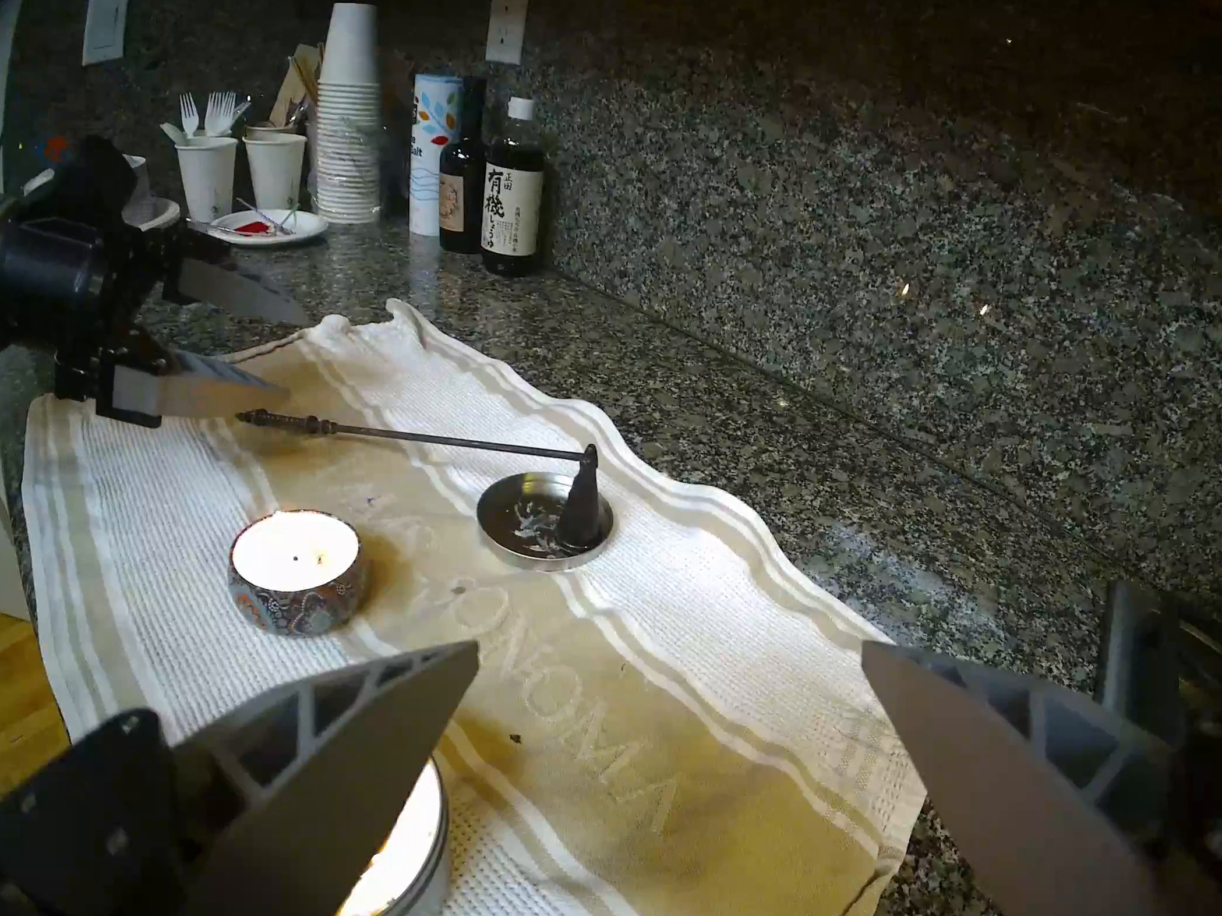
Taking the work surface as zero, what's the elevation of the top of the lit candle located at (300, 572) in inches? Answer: 1.6
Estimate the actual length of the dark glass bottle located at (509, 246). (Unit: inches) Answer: 8.0
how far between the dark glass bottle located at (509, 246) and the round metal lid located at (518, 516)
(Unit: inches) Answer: 18.5
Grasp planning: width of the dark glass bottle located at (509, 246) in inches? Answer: 2.6
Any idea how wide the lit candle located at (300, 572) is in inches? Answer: 2.3
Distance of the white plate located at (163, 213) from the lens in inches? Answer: 24.6
